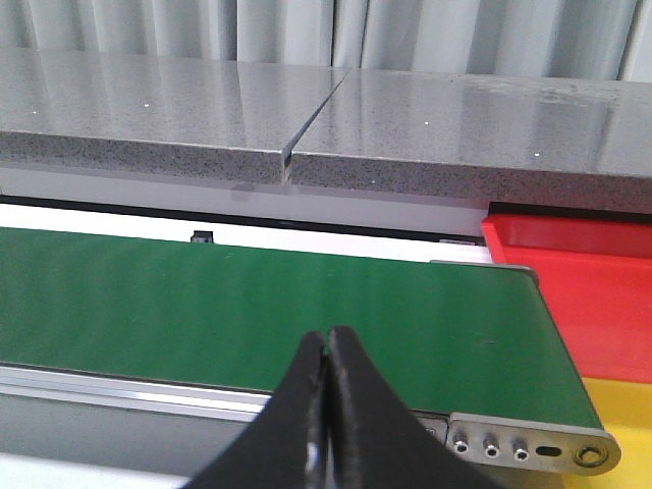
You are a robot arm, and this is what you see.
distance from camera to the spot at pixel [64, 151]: 573 mm
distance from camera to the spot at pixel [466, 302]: 335 mm
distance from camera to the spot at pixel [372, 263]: 375 mm
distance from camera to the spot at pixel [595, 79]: 1053 mm
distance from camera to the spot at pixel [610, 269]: 513 mm
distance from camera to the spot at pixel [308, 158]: 533 mm
